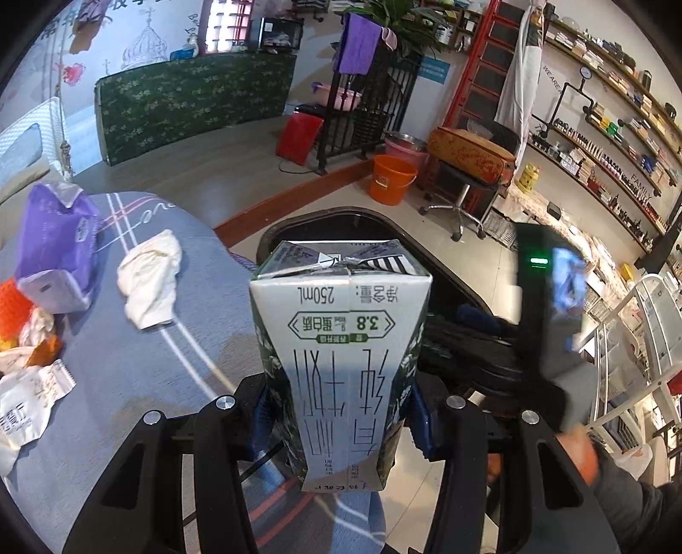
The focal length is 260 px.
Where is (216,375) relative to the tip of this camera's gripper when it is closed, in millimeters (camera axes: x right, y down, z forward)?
(-77, 19, 10)

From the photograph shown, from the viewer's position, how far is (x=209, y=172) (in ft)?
4.109

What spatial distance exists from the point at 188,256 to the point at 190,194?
3.817 feet

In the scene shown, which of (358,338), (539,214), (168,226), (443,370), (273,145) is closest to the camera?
(358,338)

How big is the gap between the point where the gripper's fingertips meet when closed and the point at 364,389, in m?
0.054

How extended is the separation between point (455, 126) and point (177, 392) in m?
2.009

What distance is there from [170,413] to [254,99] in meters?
2.617

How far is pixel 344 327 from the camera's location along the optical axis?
0.228 ft

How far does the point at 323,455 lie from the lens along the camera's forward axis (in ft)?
0.291

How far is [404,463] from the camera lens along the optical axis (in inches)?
25.44

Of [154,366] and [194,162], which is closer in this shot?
[154,366]

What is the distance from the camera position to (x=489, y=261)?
1441 mm

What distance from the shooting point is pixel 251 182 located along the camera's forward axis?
1.247 metres

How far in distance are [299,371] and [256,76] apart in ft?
8.641

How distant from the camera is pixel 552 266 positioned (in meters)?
0.098

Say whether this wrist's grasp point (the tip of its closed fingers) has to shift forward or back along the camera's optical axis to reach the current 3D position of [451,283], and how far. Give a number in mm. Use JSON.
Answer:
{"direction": "forward", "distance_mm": 185}

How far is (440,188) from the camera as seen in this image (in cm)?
178.0

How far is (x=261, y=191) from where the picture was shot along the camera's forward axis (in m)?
1.198

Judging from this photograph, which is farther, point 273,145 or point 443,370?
point 273,145

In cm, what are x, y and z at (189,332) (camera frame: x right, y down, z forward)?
(-10.4, 3.1, 15.5)

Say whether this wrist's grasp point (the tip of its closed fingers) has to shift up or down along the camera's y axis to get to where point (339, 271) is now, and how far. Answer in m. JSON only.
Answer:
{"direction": "up", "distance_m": 0.039}

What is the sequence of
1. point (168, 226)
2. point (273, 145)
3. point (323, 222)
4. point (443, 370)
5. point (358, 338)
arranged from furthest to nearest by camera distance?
point (273, 145) → point (323, 222) → point (168, 226) → point (443, 370) → point (358, 338)

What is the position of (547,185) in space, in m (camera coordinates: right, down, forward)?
(1.522, -0.755, 1.396)

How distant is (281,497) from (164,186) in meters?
1.519

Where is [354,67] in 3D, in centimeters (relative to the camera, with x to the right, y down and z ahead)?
(6.0, -110.3, 97.0)

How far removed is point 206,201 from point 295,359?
1.259 meters

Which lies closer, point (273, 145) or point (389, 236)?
point (389, 236)
